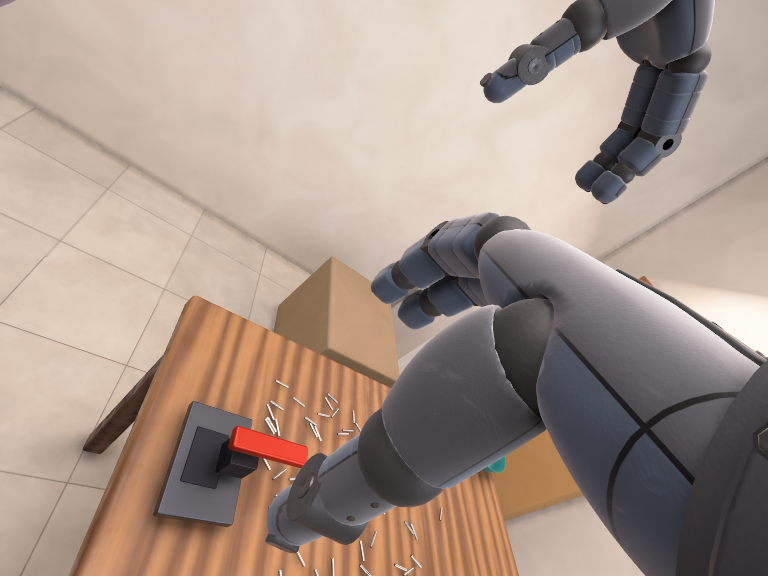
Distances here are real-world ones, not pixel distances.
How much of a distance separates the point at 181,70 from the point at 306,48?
559 mm

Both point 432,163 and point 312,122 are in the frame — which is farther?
point 432,163

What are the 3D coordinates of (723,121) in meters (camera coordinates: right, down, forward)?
(1.800, -0.883, 1.991)

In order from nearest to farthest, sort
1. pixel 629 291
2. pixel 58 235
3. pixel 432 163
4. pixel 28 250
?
pixel 629 291, pixel 28 250, pixel 58 235, pixel 432 163

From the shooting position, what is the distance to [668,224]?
2.380m

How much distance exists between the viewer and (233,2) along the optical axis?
1.500 meters

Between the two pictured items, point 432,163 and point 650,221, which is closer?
point 432,163

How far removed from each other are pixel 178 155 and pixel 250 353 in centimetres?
151.5

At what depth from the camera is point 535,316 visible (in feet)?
0.228

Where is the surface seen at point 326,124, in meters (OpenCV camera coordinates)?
(-0.283, -0.805, 1.850)

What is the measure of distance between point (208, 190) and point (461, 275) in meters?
2.203

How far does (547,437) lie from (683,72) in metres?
2.346

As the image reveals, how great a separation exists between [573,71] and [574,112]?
200 millimetres

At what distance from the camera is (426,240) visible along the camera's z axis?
158mm

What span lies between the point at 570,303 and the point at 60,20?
2.224m

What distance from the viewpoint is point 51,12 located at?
1.479 m

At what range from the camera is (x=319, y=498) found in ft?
0.308

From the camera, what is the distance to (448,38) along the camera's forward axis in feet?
5.377

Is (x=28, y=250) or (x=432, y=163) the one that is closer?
(x=28, y=250)

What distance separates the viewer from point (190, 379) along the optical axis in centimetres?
72.4

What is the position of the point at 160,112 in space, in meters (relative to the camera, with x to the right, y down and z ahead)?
(-1.045, -0.821, 1.757)

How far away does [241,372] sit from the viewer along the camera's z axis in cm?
81.4

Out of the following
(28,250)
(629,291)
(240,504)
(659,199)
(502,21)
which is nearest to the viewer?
(629,291)
